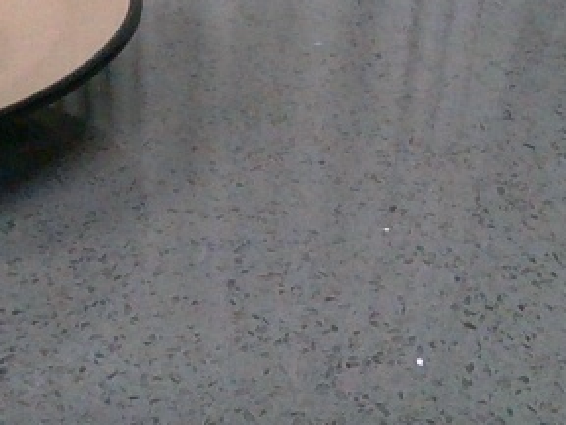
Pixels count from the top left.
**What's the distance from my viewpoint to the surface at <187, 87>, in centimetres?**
33.3 centimetres.

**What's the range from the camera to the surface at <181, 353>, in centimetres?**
20.9 centimetres.

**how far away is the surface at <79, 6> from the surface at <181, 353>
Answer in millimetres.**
149 millimetres.

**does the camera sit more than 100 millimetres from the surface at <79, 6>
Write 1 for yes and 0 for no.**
1

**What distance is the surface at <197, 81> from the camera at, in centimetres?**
33.7 centimetres.

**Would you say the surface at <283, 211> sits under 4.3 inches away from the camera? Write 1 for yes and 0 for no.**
0

